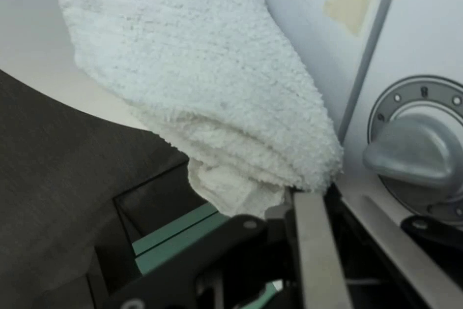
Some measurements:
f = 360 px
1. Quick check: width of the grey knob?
3.5 cm
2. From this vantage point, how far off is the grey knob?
13.4 cm
